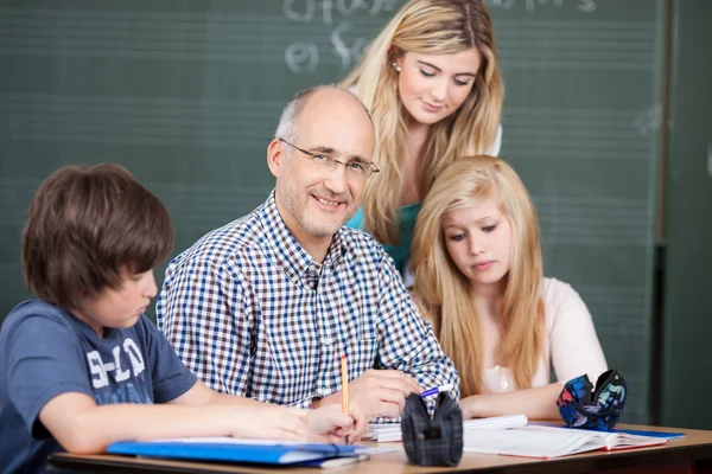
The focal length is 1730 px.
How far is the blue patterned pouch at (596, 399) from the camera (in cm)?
239.6
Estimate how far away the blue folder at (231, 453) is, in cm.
190.3
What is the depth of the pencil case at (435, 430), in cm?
198.1
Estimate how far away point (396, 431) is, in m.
2.339
